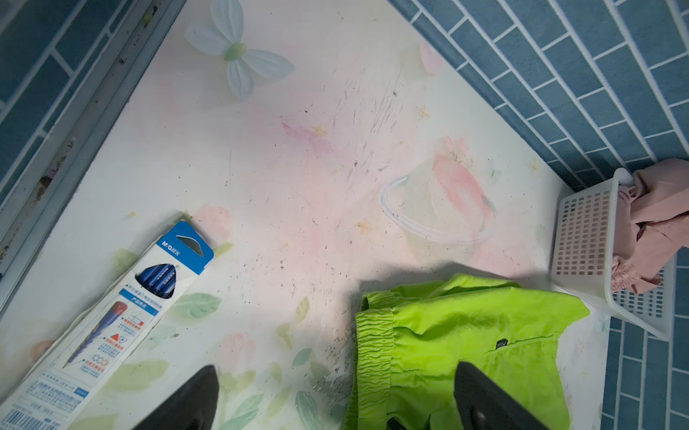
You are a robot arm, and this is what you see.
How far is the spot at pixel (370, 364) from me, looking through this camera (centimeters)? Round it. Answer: 28
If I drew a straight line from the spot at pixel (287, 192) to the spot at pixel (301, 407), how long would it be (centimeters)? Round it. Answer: 25
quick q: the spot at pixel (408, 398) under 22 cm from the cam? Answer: no
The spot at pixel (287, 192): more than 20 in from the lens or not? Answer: no
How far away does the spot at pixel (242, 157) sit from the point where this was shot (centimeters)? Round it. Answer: 28
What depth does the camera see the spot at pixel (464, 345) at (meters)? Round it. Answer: 0.36
